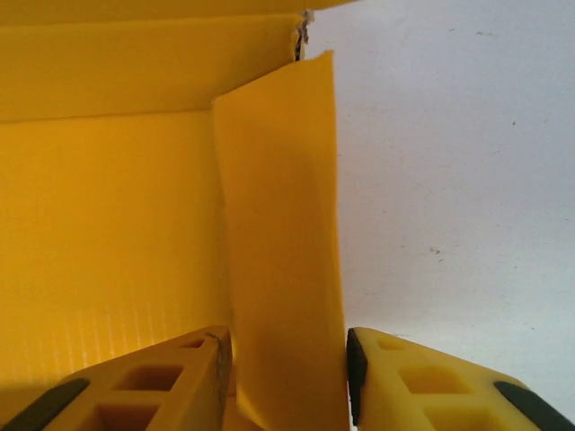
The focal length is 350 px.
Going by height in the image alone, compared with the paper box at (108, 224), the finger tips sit lower.
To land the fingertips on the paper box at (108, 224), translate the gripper 6 centimetres left, 2 centimetres up and 3 centimetres forward.
